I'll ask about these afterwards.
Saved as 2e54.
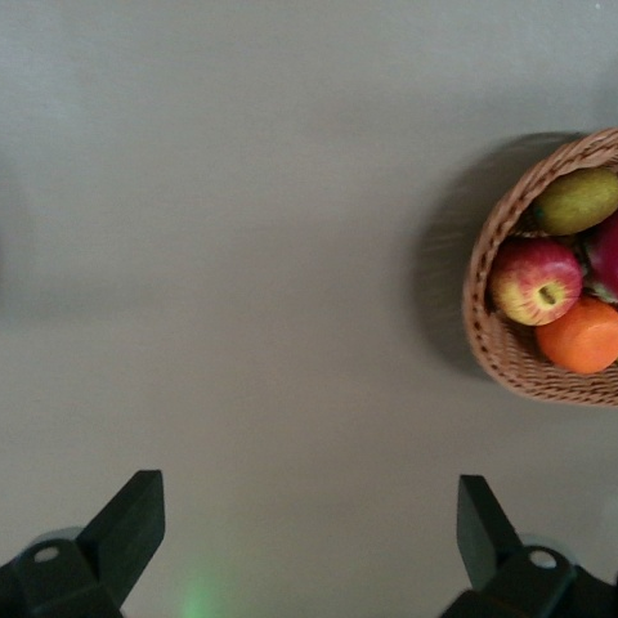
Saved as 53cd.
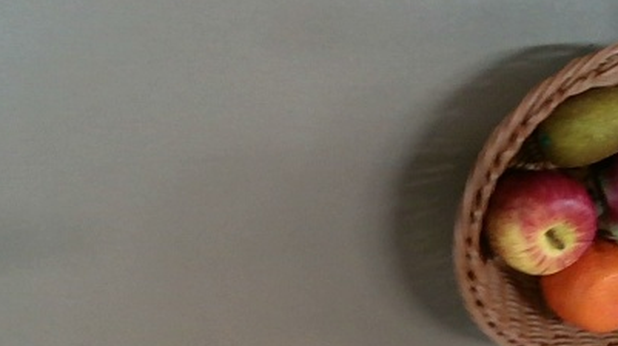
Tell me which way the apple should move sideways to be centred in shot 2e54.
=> left
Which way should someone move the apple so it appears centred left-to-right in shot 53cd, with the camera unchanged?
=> left
